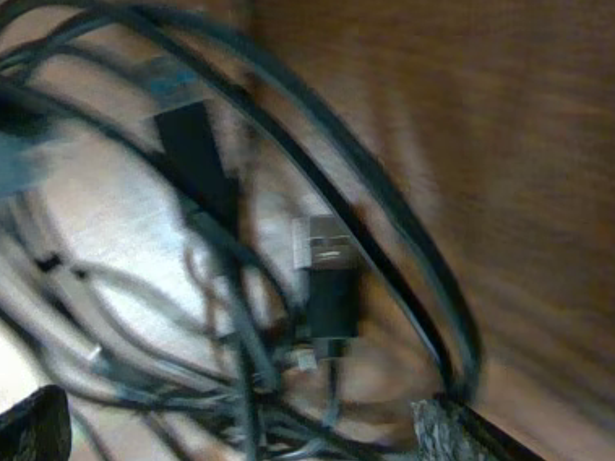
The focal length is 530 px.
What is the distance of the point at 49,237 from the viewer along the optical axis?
0.25m

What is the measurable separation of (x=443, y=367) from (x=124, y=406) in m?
0.17

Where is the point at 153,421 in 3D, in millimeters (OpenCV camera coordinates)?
(-65, 80, 217)

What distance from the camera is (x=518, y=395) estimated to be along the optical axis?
0.11 m

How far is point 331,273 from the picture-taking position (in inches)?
5.18

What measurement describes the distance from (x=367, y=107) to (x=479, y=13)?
0.098 ft

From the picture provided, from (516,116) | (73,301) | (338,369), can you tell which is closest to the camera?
(516,116)

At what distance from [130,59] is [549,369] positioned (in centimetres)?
15.4

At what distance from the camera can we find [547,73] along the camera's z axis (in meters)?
0.10

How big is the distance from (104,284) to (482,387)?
0.543ft

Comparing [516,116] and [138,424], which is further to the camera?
[138,424]

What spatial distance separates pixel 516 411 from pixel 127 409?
7.02 inches

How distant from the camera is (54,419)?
8.3cm

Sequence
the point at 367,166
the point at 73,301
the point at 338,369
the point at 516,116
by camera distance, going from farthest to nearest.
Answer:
1. the point at 73,301
2. the point at 338,369
3. the point at 367,166
4. the point at 516,116

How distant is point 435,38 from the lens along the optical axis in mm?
107

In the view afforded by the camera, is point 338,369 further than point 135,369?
No

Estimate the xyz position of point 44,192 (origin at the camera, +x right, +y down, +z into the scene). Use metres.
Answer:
(-0.130, -0.019, 0.247)

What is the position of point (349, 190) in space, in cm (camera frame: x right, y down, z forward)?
(1.0, -1.0, 12.8)

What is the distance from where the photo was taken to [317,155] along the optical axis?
0.13m

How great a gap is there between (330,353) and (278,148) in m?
0.06

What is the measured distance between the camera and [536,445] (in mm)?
110

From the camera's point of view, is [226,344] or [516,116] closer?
[516,116]

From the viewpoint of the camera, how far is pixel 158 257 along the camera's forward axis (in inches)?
7.47
